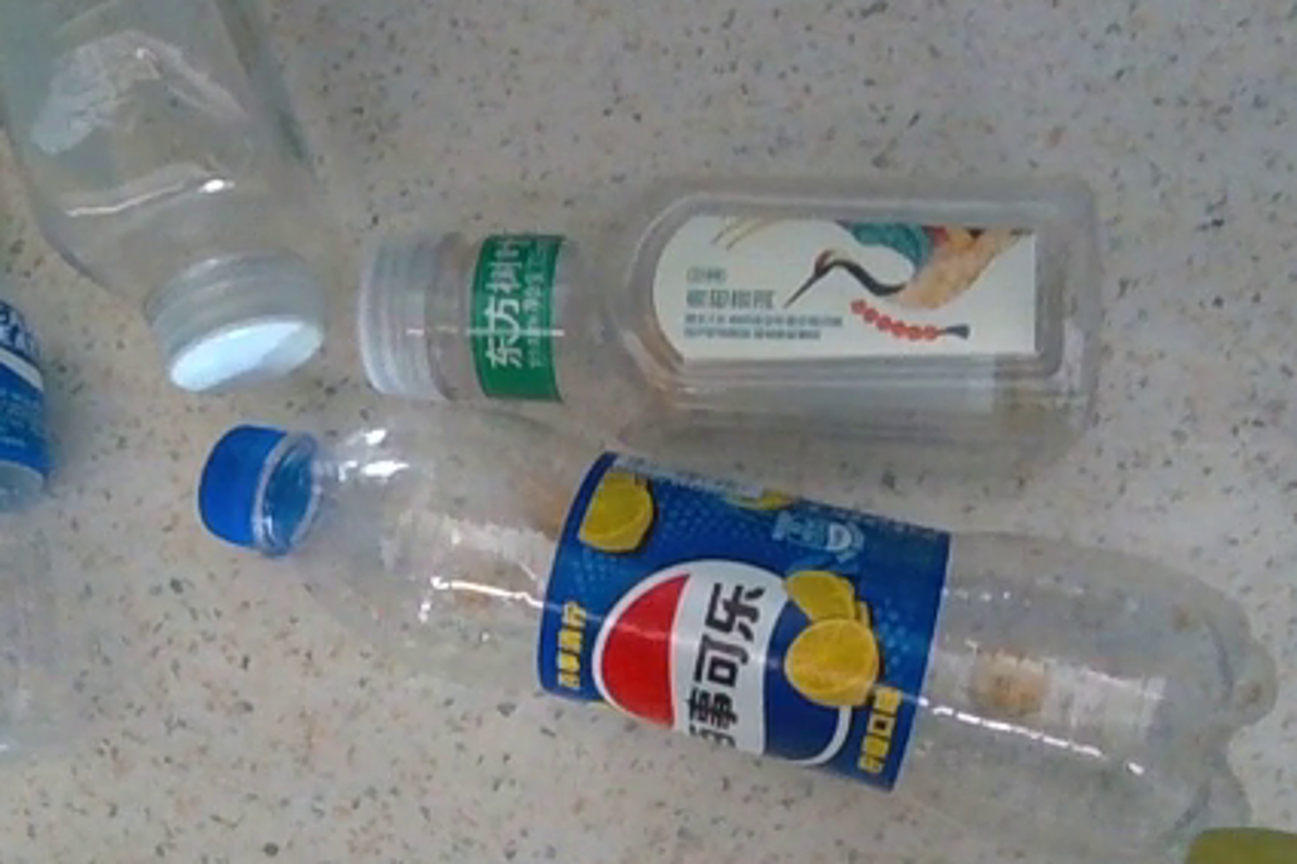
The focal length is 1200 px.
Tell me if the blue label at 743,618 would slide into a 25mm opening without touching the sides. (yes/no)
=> No.
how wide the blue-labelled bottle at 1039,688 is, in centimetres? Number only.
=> 5.3
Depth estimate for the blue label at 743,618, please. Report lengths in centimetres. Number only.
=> 23.7
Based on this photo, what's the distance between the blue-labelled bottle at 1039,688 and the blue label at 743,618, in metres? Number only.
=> 0.058
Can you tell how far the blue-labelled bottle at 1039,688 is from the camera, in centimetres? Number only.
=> 23.0
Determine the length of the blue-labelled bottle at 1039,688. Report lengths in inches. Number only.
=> 9.0
